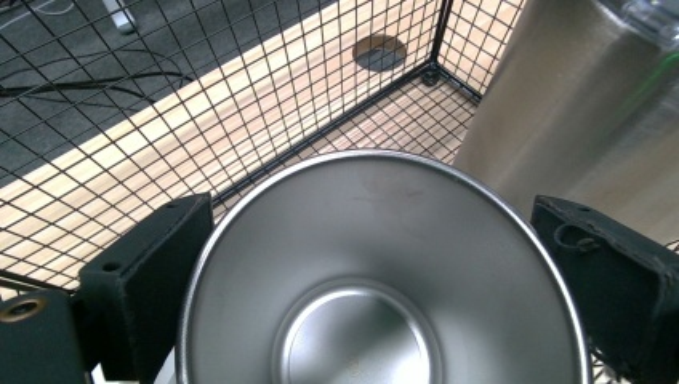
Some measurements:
Say how far the tumbler at (x=577, y=112) is from the surface at (x=380, y=45). Give it in m. About 0.260 meters
At what distance from the camera does the tumbler at (x=577, y=112) appear in m? About 0.088 meters
I need to know which is nearer the camera, the surface at (x=524, y=26) or the surface at (x=39, y=80). The surface at (x=524, y=26)
Checking: how far is the surface at (x=486, y=106) from my camera right now in m? About 0.128 meters
Between the surface at (x=85, y=36) and the surface at (x=514, y=50), which is further from where the shot was taken? The surface at (x=85, y=36)
Tell me the distance from the camera to the surface at (x=521, y=124). Give it in m. About 0.109 meters
camera to the surface at (x=380, y=45) distance pls
Give it in m. About 0.321 meters
How distant is the surface at (x=524, y=26) from the surface at (x=514, y=50) in m? About 0.007 meters
